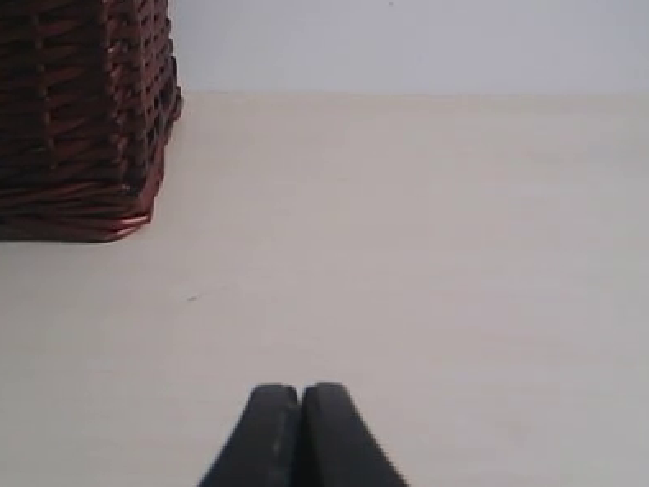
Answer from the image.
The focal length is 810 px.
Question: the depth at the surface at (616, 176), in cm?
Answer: 59.2 cm

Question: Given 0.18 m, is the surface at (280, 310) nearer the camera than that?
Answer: No

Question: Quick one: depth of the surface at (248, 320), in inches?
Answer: 17.2 in

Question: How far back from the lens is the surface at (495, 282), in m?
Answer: 0.476 m

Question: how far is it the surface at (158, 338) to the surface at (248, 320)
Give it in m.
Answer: 0.049 m

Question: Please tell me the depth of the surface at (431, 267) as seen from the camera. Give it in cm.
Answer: 48.7 cm

